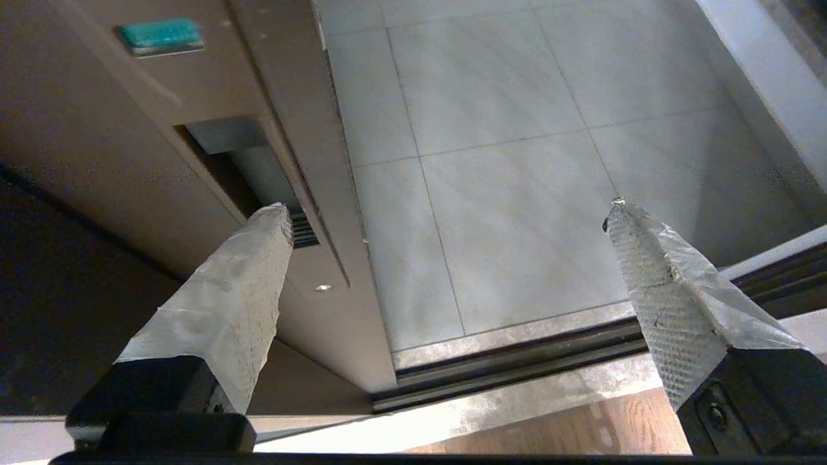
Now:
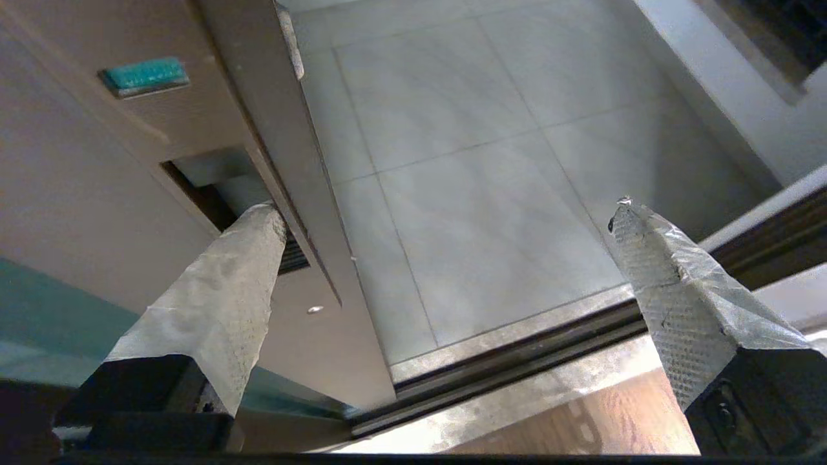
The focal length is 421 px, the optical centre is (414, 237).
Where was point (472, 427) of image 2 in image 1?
[492, 417]
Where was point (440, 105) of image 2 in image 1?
[489, 95]
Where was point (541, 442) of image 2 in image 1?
[560, 439]
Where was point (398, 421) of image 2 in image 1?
[420, 402]
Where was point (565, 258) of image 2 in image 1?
[599, 261]
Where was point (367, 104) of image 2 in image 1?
[417, 86]
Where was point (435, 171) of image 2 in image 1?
[478, 160]
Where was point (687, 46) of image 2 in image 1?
[751, 57]
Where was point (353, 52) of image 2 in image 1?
[407, 33]
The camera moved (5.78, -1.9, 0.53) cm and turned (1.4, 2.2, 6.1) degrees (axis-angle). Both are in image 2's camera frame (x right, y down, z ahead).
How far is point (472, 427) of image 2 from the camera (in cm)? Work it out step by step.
Same point in image 1: (492, 417)
Lens distortion: small
With the camera's turn undone = (492, 417) rotated by (-1.4, -2.2, -6.1) degrees = (495, 419)
Shift in x = 495 - 472 = 23 px
Pixels from centre = 495 - 414 = 81 px
Depth = (focal length * move right - pixels from centre * move ahead) / shift = (421 * 5.78 - 81 * 0.53) / 23 = (2433.38 - 42.93) / 23 = 2390.45 / 23 = 103.9 cm
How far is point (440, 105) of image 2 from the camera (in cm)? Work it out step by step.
Same point in image 1: (489, 95)
Lens distortion: small
With the camera's turn undone = (489, 95) rotated by (-1.4, -2.2, -6.1) degrees = (457, 101)
Shift in x = 457 - 440 = 17 px
Pixels from centre = 457 - 414 = 43 px
Depth = (focal length * move right - pixels from centre * move ahead) / shift = (421 * 5.78 - 43 * 0.53) / 17 = (2433.38 - 22.79) / 17 = 2410.59 / 17 = 141.8 cm
